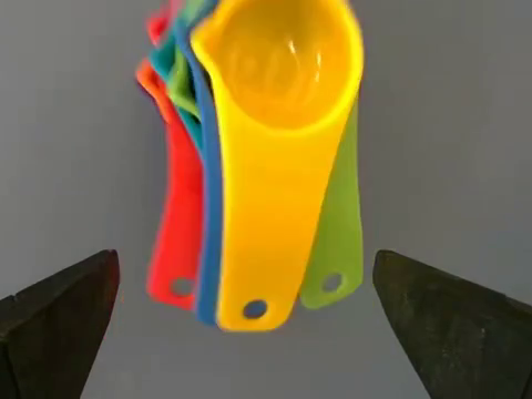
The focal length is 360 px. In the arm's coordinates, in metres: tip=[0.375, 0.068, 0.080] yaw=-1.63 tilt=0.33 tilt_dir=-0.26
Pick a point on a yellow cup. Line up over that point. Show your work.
Yellow cup: pixel (277, 122)
Going straight down, the gripper lands at: (242, 257)
Gap right in the image ≈ 0.010 m
Gap up in the image ≈ 0.045 m
Image right, in the arm's axes = (cos(yaw), sin(yaw)) = (cos(-1.63), sin(-1.63)) = (-0.059, -0.998)
Image up, in the arm's axes = (-sin(yaw), cos(yaw)) = (0.998, -0.059)
Move = gap right · image right + gap up · image up = 0.010 · (-0.059, -0.998) + 0.045 · (0.998, -0.059) = (0.044, -0.013) m
Goal = tip + move = (0.375, 0.068) + (0.044, -0.013) = (0.419, 0.055) m
Length of the move = √(0.044² + (-0.013)²) = 0.046 m
Lined up before moving (within 0.02 m)? 0.046 ≥ 0.02, so no
